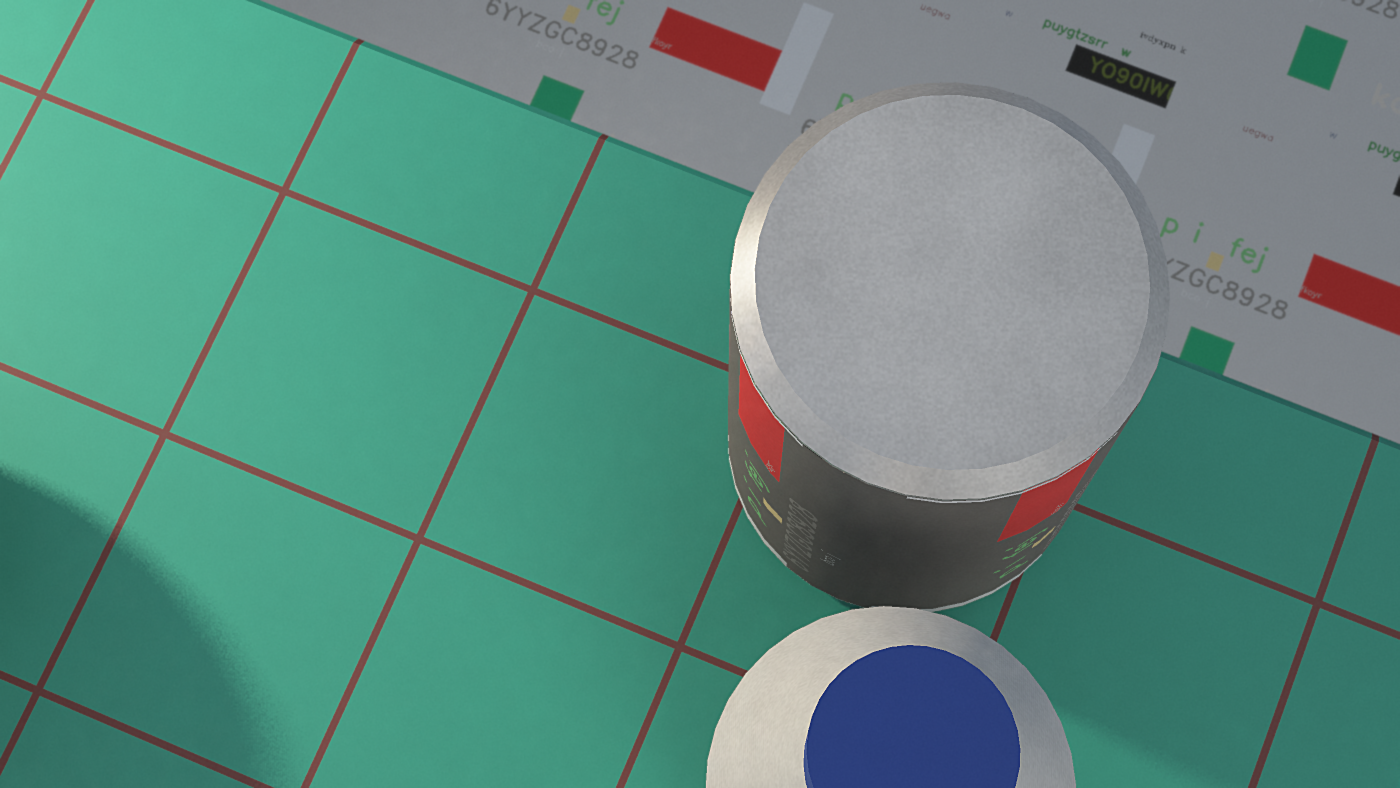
What distance separates point x=904, y=706 from the camera, in inches? Answer: Point x=904, y=706 sits about 13.5 inches away.
Which is nearer to us in this shot, point x=971, y=731 or the can at x=935, y=340? Answer: Point x=971, y=731 is closer.
For this image, determine the depth of point x=1172, y=324. I need it in inches. Answer: 55.2 inches or so.
Estimate the true distance between the can at x=935, y=340 and point x=1172, y=324. I need it in inches. Answer: Around 40.4 inches, point to point.
Depth of point x=1009, y=324 from the viewer, in inches? Answer: It's about 15.9 inches away.
